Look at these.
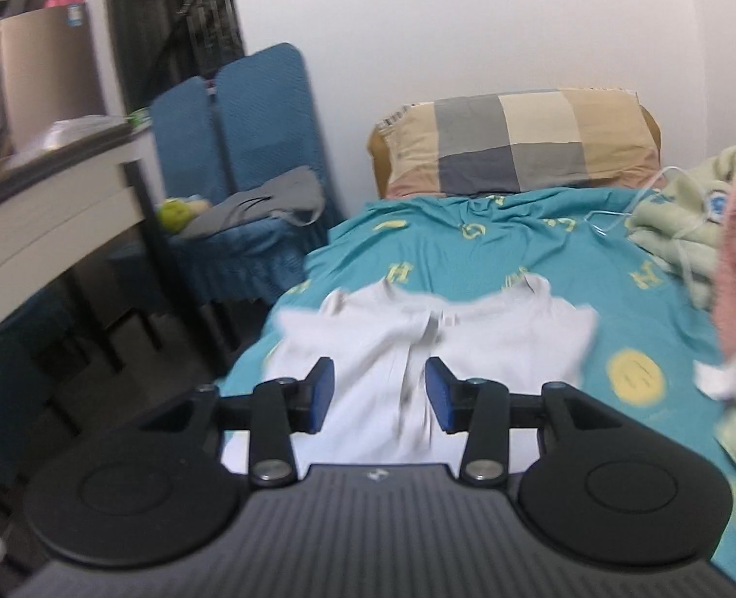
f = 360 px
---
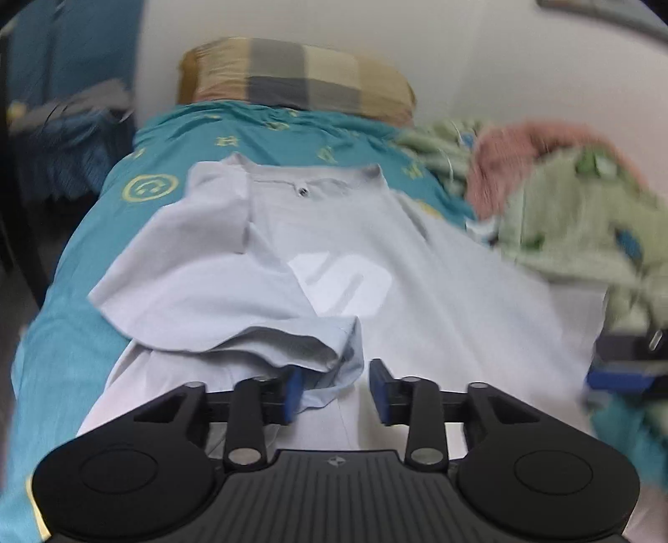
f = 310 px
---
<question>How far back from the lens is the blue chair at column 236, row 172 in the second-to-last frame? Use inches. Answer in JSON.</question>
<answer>{"answer_in": 47.5}</answer>
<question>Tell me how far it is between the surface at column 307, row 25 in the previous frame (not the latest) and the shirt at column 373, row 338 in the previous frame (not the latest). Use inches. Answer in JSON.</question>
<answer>{"answer_in": 43.6}</answer>
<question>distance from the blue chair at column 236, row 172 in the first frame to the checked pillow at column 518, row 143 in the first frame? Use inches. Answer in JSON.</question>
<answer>{"answer_in": 38.1}</answer>
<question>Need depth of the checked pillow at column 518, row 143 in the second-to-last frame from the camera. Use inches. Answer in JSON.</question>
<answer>{"answer_in": 27.5}</answer>
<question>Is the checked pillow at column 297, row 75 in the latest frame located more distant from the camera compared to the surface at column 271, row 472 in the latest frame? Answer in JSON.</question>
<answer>{"answer": true}</answer>
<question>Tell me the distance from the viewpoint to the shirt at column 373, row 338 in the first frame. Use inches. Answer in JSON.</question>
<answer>{"answer_in": 14.3}</answer>
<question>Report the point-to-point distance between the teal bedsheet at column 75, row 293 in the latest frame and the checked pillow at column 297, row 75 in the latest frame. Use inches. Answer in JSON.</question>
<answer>{"answer_in": 32.3}</answer>
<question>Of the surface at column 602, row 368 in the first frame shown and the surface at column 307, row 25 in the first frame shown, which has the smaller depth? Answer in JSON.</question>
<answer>{"answer": "surface at column 602, row 368 in the first frame shown"}</answer>
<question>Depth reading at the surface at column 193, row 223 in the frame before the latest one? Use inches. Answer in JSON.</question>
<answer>{"answer_in": 37.7}</answer>
